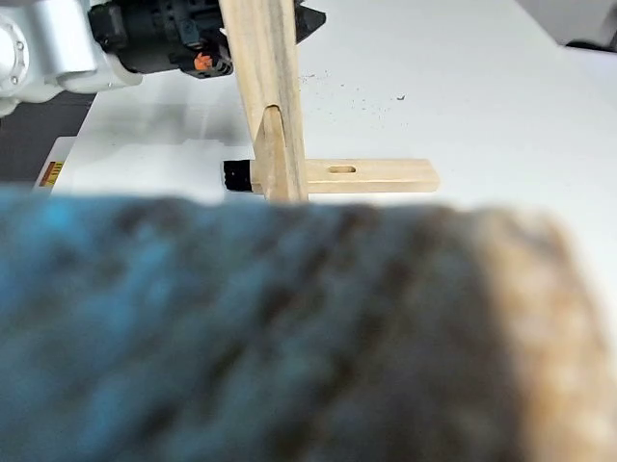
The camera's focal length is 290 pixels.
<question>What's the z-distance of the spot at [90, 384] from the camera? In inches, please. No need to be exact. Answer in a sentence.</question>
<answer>The scene depth at the spot at [90, 384] is 3 inches.</answer>
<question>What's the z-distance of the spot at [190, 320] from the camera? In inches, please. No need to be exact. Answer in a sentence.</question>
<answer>The scene depth at the spot at [190, 320] is 4 inches.</answer>
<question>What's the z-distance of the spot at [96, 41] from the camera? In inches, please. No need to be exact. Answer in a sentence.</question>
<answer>The scene depth at the spot at [96, 41] is 8 inches.</answer>
